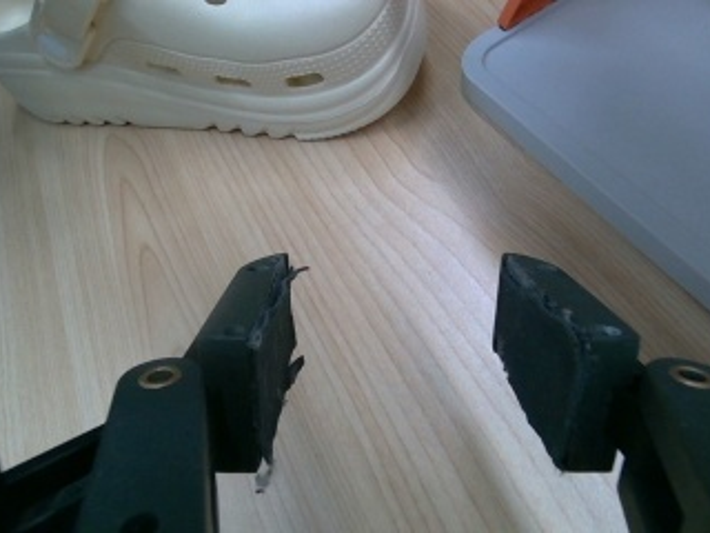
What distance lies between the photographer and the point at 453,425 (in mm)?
162

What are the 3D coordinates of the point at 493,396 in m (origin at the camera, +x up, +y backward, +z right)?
(-0.044, -0.163, 0.047)

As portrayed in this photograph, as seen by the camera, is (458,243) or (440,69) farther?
(440,69)

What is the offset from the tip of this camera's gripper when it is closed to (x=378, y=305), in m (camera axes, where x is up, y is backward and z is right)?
(-0.009, -0.076, 0.000)

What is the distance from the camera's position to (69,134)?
28.4cm

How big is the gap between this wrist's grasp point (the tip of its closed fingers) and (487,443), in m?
0.076

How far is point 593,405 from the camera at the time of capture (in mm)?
74

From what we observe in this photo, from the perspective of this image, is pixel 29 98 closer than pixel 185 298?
No

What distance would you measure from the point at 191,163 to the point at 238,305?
0.189 m

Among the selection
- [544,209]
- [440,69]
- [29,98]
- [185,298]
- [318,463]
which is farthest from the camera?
[29,98]

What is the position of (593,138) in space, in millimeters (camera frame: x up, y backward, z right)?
(51, -191, 95)

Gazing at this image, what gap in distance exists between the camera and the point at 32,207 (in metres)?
0.262

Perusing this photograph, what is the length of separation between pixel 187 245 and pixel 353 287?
8.5 cm

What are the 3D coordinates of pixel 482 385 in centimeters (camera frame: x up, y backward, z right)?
(-4.1, -16.6, 4.4)

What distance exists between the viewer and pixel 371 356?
0.588ft

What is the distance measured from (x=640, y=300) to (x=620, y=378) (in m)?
0.111

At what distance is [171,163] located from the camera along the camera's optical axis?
25.2 centimetres

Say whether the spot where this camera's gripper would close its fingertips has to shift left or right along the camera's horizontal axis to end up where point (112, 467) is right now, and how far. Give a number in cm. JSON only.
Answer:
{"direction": "left", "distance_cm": 3.6}

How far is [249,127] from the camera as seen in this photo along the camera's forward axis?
0.793 ft

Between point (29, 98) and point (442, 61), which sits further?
point (29, 98)

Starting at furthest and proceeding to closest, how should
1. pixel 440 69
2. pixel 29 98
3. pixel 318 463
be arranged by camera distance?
1. pixel 29 98
2. pixel 440 69
3. pixel 318 463

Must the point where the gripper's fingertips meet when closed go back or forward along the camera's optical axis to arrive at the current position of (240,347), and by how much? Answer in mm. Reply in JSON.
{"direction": "back", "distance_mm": 41}

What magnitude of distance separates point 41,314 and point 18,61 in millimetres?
135

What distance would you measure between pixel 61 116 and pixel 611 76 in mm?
291

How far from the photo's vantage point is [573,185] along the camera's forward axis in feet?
0.622

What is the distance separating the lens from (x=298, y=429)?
173mm

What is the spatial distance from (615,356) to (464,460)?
0.323ft
